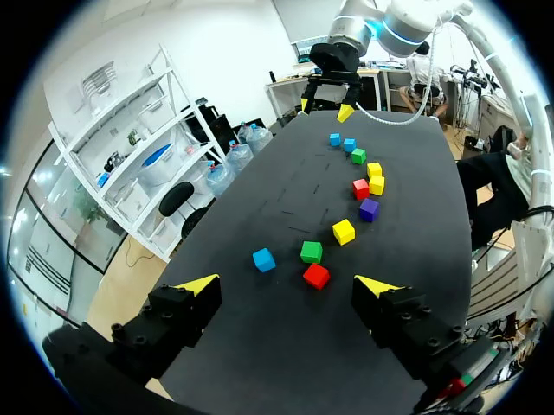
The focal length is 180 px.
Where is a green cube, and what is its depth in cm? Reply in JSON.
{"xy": [312, 250], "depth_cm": 30.6}
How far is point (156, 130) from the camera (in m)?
1.122
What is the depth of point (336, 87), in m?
2.508
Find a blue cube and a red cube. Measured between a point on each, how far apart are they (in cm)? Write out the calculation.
Blue cube: at (264, 261), depth ~ 31.9 cm
Red cube: at (316, 276), depth ~ 27.1 cm
Offset in the image plane ~ 8.7 cm
Depth offset = 31.9 - 27.1 = 4.8 cm
Distance = sqrt(offset in the image plane**2 + depth offset**2) = sqrt(8.7**2 + 4.8**2) = 9.9 cm
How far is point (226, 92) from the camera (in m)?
2.095
